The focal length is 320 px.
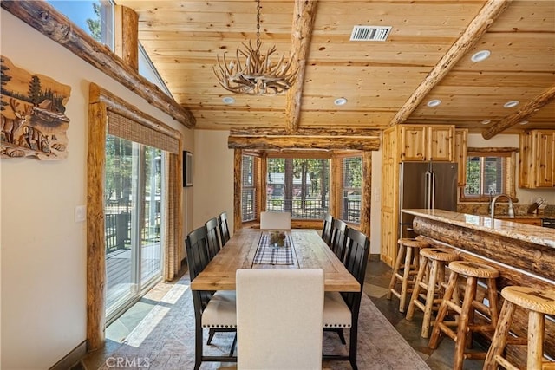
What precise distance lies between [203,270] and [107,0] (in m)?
2.69

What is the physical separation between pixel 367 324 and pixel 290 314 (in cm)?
175

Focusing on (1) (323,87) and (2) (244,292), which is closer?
(2) (244,292)

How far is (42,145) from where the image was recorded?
76.2 inches

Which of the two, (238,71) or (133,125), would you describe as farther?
(133,125)

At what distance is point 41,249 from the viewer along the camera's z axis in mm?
2006

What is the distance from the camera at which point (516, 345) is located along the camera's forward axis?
89.0 inches

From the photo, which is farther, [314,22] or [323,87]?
[323,87]

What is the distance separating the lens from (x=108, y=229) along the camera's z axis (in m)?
3.03

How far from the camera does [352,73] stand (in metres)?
4.03

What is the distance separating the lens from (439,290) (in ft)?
10.9

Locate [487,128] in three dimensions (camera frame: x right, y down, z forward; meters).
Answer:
(3.69, -0.99, 5.60)

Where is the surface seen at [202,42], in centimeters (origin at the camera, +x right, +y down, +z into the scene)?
(-83, -158, 353)

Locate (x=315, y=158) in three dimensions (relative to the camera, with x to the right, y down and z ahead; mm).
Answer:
(815, -581, 6891)

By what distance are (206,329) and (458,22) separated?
12.7 feet

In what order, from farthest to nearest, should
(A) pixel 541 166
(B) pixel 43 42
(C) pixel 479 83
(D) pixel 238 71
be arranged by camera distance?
(A) pixel 541 166, (C) pixel 479 83, (D) pixel 238 71, (B) pixel 43 42

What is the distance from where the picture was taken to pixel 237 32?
3.37 metres

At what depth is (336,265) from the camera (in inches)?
95.8

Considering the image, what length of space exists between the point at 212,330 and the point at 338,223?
5.43 feet

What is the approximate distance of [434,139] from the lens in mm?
4961

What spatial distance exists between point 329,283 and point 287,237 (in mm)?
1483

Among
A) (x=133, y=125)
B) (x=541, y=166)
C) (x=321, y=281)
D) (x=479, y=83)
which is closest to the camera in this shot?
(x=321, y=281)

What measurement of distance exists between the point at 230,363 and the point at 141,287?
1.82m
